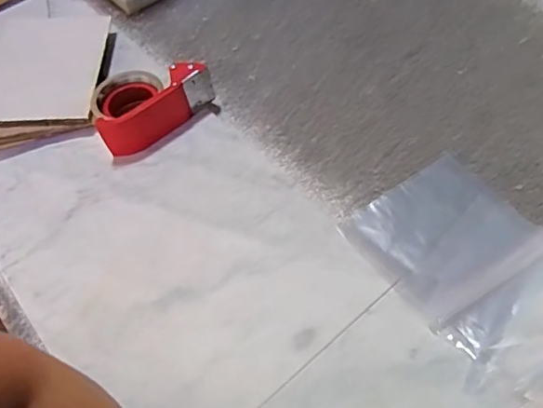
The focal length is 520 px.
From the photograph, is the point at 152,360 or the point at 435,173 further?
the point at 435,173

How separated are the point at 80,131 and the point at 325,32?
36.6 cm

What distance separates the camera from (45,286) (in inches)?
21.92

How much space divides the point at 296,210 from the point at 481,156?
23.1 cm

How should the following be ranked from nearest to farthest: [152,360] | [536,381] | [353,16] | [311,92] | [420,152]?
[536,381], [152,360], [420,152], [311,92], [353,16]

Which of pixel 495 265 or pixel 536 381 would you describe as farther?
pixel 495 265

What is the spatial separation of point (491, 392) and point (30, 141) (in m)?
0.59

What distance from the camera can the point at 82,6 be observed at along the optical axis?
84.2 centimetres

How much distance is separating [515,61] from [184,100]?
0.44 m

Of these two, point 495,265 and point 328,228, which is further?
point 328,228

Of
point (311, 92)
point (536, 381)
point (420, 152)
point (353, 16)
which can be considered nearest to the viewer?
point (536, 381)

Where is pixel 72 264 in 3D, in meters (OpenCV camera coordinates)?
(-0.211, 0.064, 0.569)

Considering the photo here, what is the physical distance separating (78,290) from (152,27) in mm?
443

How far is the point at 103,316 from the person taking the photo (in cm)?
53.7

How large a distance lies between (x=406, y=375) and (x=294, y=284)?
0.14 meters

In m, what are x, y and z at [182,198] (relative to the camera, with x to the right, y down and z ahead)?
(-0.101, -0.006, 0.603)

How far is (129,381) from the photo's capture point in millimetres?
493

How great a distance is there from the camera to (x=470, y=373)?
459 millimetres

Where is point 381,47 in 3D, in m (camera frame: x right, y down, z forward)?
(0.155, -0.219, 0.729)

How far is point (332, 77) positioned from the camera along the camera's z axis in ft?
2.31

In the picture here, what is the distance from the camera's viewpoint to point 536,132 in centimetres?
61.9

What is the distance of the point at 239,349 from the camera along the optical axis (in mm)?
501

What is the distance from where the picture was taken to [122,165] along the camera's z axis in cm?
64.8
